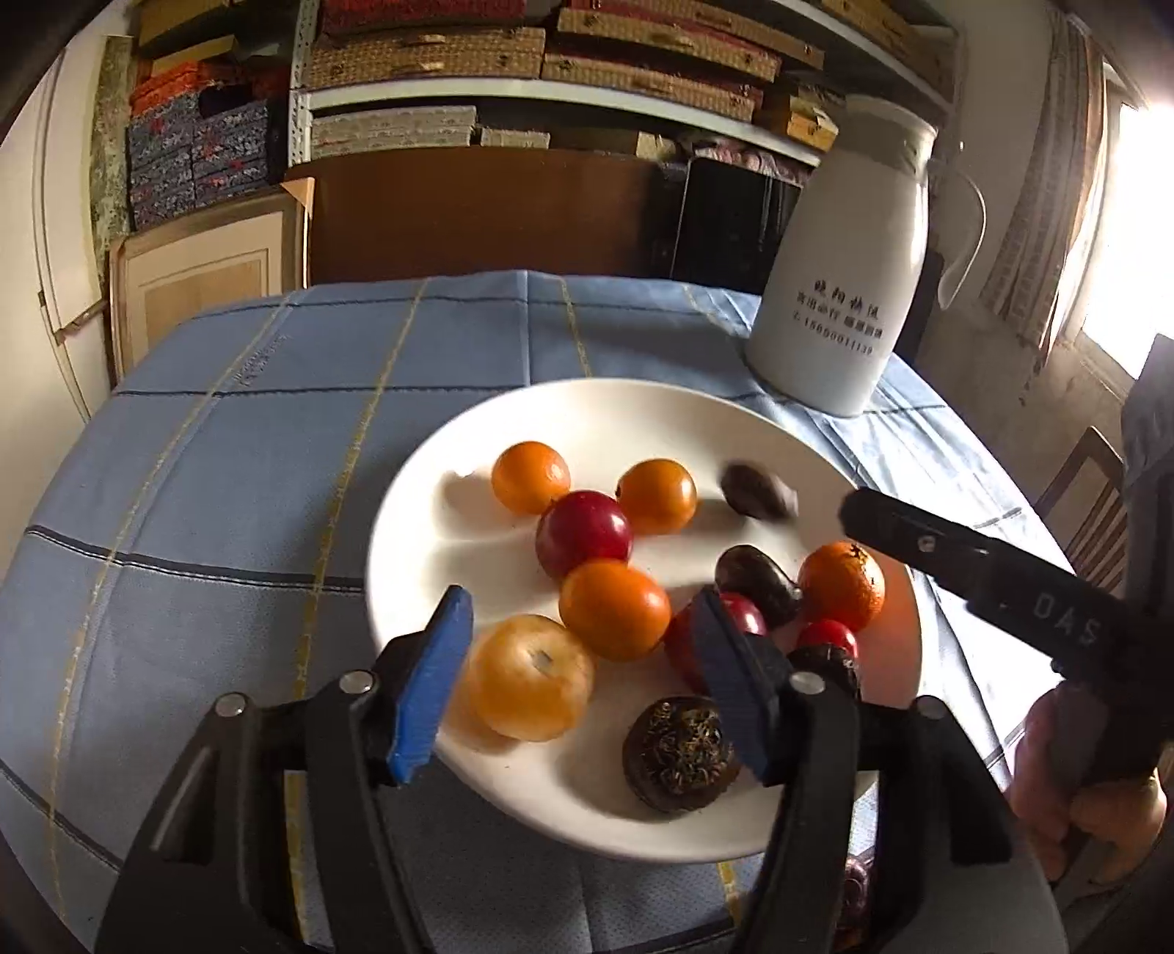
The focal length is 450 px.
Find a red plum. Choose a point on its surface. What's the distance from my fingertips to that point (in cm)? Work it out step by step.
Where the fingertips would meet: pixel (579, 601), depth ≈ 13.1 cm
Red plum: pixel (582, 531), depth ≈ 17.6 cm
Forward = object depth - fingertip depth = 17.6 - 13.1 = 4.5 cm
Right of the fingertips ≈ 0.1 cm
Down from the fingertips ≈ -1.6 cm
Distance = √(forward² + right² + down²) = √(4.5² + 0.1² + (-1.6)²) = 4.8 cm
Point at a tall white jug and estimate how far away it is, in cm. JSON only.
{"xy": [843, 279], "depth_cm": 29.6}
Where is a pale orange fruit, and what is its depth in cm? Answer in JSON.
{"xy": [529, 678], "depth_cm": 12.8}
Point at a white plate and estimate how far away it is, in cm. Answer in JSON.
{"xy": [434, 529], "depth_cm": 19.3}
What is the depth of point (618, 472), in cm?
25.6
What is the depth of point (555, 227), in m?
0.942
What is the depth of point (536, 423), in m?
0.250
